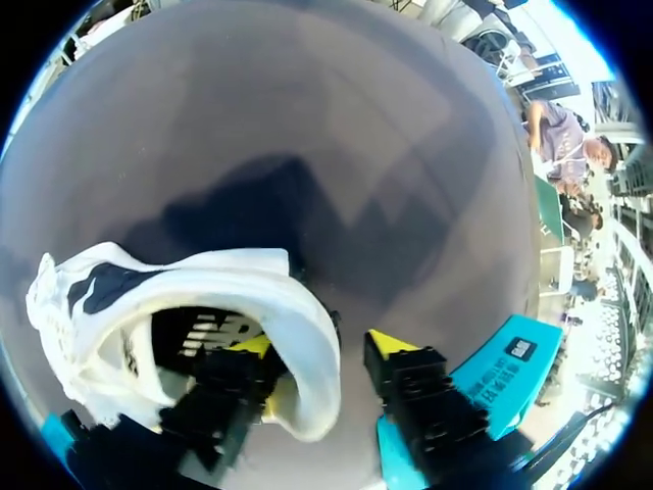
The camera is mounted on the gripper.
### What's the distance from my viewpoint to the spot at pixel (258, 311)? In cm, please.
7.9 centimetres.

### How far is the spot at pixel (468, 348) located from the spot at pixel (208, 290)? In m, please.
0.357 metres.

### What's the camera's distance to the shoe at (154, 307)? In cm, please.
7.0 centimetres.

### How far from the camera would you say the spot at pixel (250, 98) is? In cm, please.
14.4 centimetres.

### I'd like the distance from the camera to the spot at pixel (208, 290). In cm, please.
7.5 centimetres.

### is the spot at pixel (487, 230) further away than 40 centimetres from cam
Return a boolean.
False

